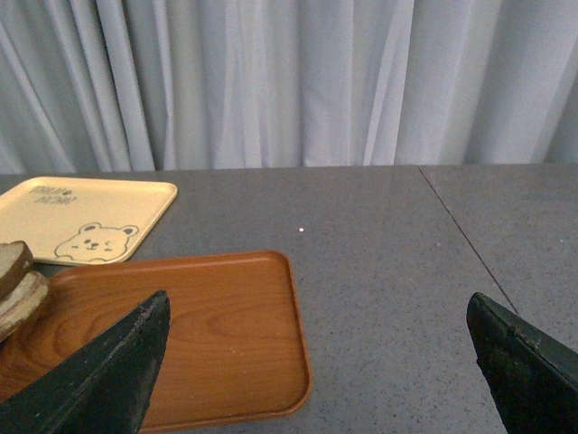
required end effector move to reach the brown wood-grain tray seen at (x=236, y=365) (centimeters; use signs: + is right and up and forward)	-6.0, -22.7, 15.6
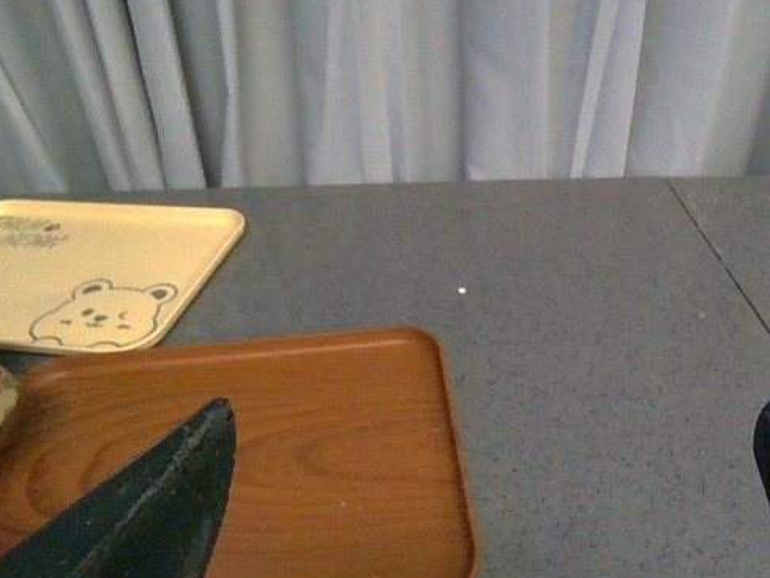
required end effector move to reach the brown wood-grain tray seen at (x=351, y=521) (centimeters; use signs: + is right and up and forward)	-6.1, -22.5, 16.0
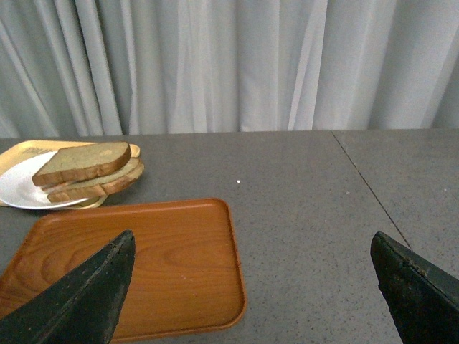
required end effector move to reach the brown wood-grain tray seen at (x=187, y=289) (centimeters; use signs: + is right and up and forward)	-6.0, -22.5, 15.5
